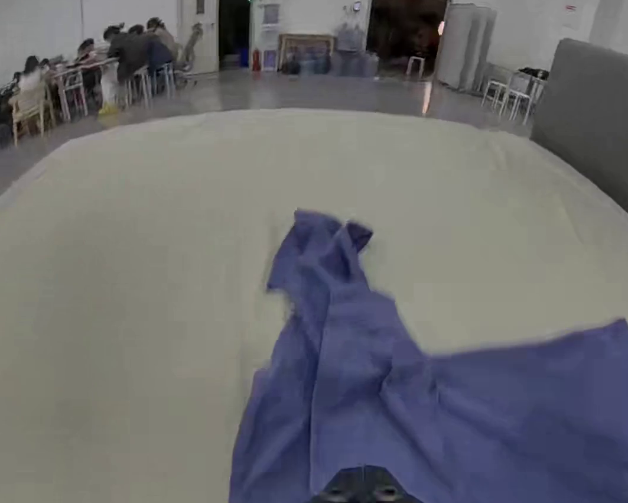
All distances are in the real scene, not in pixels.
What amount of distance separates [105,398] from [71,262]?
301mm

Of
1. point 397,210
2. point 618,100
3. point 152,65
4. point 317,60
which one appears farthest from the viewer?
point 317,60

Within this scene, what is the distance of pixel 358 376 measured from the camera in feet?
1.039

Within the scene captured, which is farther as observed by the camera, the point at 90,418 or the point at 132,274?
the point at 132,274

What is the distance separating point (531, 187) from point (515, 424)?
0.751 metres

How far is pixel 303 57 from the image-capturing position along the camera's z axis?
5.574 meters

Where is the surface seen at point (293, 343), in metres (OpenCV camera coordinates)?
(-0.023, 0.101, 0.365)

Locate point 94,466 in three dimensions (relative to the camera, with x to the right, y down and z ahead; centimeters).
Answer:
(-22.6, 19.1, 23.9)

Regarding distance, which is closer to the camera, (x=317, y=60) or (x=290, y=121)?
(x=290, y=121)

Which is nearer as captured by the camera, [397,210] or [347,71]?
[397,210]

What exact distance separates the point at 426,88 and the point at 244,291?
6354 mm

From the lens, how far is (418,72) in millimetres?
6837

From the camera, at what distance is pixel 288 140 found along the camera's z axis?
2.989ft

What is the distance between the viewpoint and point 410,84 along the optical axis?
18.721 feet

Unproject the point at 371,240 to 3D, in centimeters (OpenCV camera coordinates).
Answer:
(9.1, -1.9, 53.1)

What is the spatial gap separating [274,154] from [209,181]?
192 millimetres

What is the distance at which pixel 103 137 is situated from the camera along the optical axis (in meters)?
1.090

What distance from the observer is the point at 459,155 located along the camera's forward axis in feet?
2.997

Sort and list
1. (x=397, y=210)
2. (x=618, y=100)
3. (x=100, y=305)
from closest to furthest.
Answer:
(x=100, y=305), (x=397, y=210), (x=618, y=100)

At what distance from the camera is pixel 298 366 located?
13.35 inches

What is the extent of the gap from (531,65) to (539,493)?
890.9 cm

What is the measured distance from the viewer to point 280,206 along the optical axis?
2.000 feet

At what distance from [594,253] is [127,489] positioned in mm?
872
